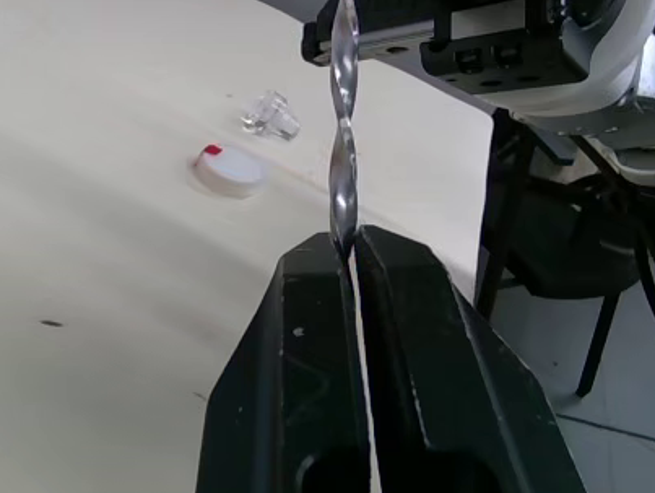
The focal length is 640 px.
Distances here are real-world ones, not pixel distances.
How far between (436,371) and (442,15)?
0.11m

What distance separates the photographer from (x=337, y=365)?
0.214 feet

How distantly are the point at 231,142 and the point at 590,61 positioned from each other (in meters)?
0.27

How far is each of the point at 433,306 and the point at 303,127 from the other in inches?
15.80

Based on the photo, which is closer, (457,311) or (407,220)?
(457,311)

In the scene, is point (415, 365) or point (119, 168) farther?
point (119, 168)

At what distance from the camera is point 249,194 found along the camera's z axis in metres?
0.36

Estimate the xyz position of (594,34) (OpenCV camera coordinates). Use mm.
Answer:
(68, -54, 162)

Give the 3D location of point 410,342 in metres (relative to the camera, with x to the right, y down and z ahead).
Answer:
(0.008, 0.010, 0.068)

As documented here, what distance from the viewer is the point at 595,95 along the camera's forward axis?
185mm

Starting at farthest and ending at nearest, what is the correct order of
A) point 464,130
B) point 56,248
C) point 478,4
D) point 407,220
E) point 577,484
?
1. point 464,130
2. point 407,220
3. point 56,248
4. point 478,4
5. point 577,484

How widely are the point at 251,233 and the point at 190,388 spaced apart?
11.0cm

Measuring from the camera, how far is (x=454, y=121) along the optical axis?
0.60 m

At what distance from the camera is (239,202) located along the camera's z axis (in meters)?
0.35

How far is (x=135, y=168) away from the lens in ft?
1.10

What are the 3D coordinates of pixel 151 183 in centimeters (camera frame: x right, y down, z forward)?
(-9.2, -3.3, 33.3)

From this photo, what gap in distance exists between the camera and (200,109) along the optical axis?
0.42 meters

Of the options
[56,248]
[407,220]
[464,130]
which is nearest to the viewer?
[56,248]

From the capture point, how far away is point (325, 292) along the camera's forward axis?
7.4 centimetres

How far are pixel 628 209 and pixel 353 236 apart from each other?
0.793 ft

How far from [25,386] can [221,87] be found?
0.30 metres

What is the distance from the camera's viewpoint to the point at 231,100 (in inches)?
17.66

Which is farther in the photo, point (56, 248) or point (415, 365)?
point (56, 248)
